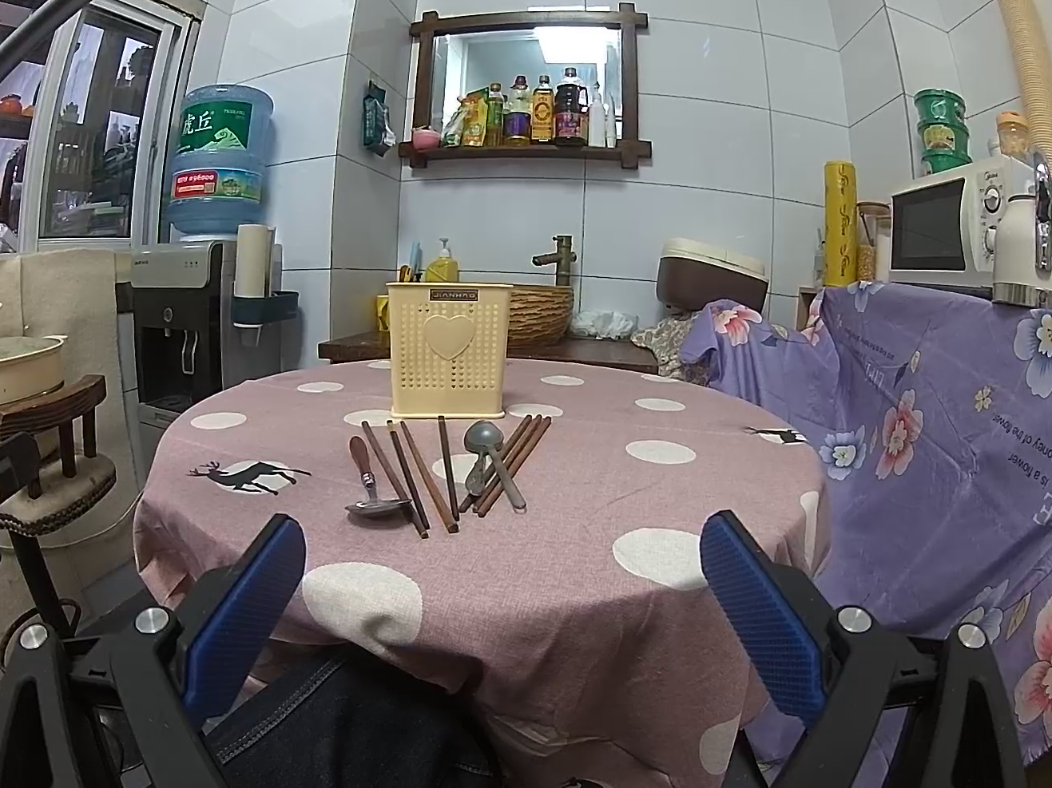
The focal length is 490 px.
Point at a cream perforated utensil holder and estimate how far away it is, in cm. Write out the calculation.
Pixel: (449, 330)
Edges: (390, 350), (505, 351)
Size in the image = √((505 - 390)² + (351 - 350)²) = 115 px
Real size ≈ 13.2 cm
Depth = focal length × real size / size in the image = 490 × 13.2 / 115 = 56.2 cm
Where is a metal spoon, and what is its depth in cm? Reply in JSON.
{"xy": [484, 438], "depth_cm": 46.9}
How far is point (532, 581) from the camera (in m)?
0.26
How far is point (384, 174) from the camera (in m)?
1.39
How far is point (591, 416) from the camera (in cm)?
59.9
